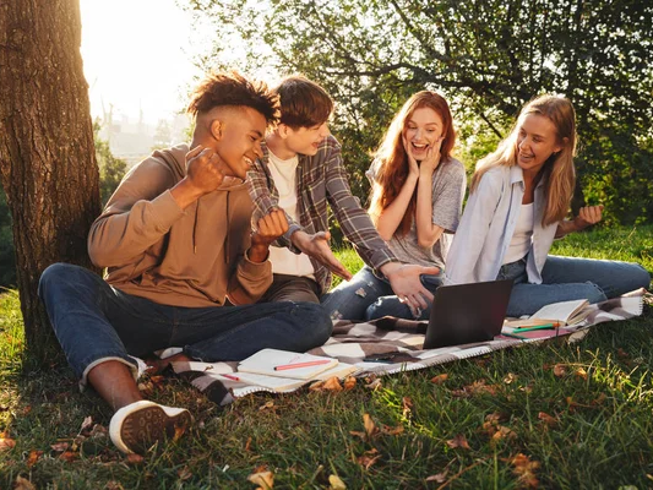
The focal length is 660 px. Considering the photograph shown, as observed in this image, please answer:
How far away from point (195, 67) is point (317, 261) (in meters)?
10.4

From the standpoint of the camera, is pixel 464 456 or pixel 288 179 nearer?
pixel 464 456

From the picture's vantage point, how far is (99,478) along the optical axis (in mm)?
2092

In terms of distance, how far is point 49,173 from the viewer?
3.51 m

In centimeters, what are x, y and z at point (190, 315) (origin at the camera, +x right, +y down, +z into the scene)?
(-68, 35, 333)

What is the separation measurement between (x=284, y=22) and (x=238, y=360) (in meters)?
10.00

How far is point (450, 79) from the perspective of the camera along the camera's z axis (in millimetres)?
11958

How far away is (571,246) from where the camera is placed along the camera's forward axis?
283 inches

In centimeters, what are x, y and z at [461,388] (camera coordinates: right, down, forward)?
(57, 61, 279)

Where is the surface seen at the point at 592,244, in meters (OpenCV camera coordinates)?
(2.90, -0.01, 7.17)

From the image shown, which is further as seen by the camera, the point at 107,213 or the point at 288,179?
the point at 288,179

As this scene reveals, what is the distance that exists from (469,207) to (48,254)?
2.56m

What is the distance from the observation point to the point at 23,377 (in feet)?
11.0

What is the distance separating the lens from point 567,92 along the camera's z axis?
11381 mm

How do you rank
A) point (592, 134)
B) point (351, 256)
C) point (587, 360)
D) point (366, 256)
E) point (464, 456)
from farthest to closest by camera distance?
1. point (592, 134)
2. point (351, 256)
3. point (366, 256)
4. point (587, 360)
5. point (464, 456)

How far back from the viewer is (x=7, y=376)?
3358mm

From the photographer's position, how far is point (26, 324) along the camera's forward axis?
12.0ft

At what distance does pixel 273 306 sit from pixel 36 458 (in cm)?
147

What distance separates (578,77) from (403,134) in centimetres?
786

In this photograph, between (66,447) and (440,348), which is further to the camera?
(440,348)

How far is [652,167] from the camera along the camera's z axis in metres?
11.4

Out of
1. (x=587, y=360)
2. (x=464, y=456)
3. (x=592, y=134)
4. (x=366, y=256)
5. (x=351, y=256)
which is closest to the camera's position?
(x=464, y=456)

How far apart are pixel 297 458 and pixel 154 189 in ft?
5.59
